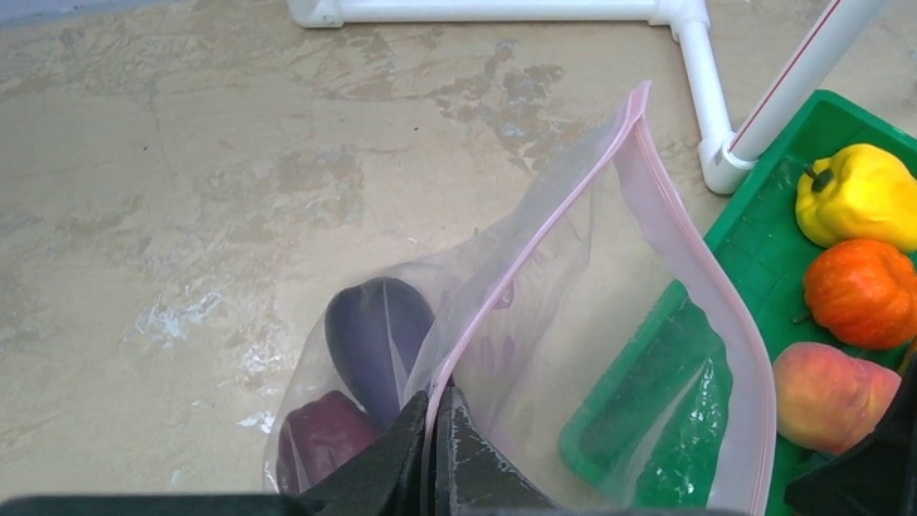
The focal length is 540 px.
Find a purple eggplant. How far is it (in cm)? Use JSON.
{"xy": [380, 317], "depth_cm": 34.5}
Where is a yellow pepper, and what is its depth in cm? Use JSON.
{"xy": [862, 198], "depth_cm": 39.0}
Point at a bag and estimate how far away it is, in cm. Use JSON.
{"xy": [576, 315], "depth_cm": 42.6}
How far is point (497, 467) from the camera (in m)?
0.090
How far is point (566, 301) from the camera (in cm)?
42.9
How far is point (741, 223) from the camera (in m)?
0.450
